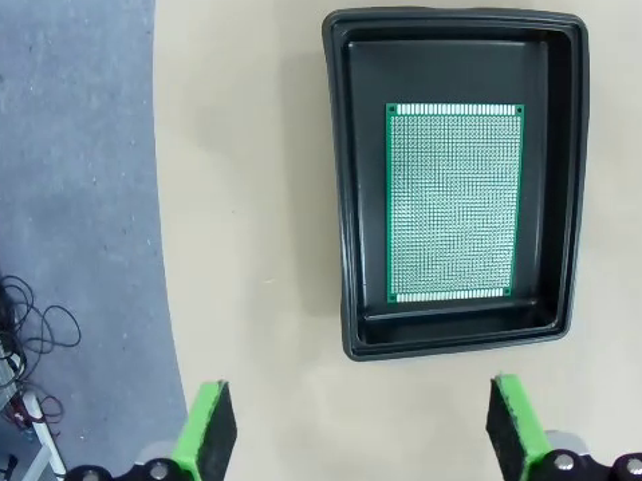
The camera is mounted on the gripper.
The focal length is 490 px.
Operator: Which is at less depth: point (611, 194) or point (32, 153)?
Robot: Point (611, 194) sits closer.
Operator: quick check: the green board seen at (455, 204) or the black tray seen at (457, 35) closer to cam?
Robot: Should be the black tray.
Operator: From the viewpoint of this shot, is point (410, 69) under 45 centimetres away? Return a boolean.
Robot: True
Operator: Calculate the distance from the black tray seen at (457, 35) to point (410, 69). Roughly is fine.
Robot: About 3 centimetres.
